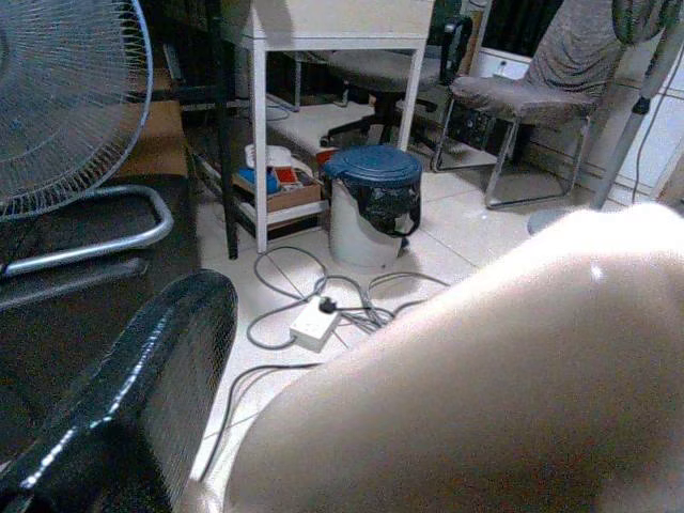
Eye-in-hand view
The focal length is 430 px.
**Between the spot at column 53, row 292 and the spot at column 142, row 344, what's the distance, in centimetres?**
The vector from the spot at column 53, row 292 to the spot at column 142, row 344 has a length of 68.3 cm.

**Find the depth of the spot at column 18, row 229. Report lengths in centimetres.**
In this image, the depth of the spot at column 18, row 229 is roughly 69.6 cm.

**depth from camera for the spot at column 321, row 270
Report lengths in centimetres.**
The spot at column 321, row 270 appears at a camera distance of 120.1 cm.

